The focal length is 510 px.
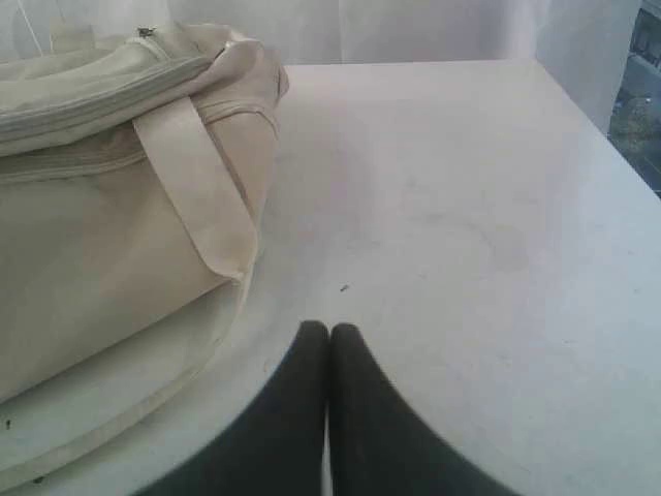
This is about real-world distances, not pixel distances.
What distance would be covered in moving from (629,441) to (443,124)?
359 mm

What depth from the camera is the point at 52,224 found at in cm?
24.4

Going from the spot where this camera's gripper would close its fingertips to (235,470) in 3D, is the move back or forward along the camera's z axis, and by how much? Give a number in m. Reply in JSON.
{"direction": "back", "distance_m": 0.058}

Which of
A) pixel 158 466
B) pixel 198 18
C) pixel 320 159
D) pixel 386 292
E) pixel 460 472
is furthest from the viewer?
pixel 198 18

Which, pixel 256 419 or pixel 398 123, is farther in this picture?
pixel 398 123

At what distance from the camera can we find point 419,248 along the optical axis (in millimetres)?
387

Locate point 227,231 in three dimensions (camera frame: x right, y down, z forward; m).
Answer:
(-0.059, 0.003, 0.293)

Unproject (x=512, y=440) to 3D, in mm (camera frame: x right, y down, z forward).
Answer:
(95, 111, 265)

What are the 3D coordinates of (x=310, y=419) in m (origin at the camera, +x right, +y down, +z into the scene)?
(-0.003, 0.029, 0.078)

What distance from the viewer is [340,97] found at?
2.009 ft

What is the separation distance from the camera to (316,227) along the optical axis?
414mm

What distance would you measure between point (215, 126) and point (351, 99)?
1.084 feet

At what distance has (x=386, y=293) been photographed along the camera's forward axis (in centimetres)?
35.1

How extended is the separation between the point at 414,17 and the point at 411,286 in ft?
1.651

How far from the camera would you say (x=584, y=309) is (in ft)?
1.091

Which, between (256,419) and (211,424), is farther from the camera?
(211,424)

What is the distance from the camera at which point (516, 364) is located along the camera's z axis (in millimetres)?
302

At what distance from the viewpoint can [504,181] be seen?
1.484 feet

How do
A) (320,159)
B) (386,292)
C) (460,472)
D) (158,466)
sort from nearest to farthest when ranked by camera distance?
(460,472) < (158,466) < (386,292) < (320,159)

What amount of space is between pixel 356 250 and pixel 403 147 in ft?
0.542

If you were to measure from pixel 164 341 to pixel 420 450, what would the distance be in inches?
10.93

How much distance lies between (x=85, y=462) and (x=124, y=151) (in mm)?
163

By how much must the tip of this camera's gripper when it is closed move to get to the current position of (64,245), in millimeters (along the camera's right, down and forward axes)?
(-128, -22, 128)

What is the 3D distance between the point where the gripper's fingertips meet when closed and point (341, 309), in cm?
22.4

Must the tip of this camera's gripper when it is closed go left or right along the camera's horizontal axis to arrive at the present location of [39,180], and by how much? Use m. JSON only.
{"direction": "left", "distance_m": 0.137}

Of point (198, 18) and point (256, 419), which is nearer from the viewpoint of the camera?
point (256, 419)

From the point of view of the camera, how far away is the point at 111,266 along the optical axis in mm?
274
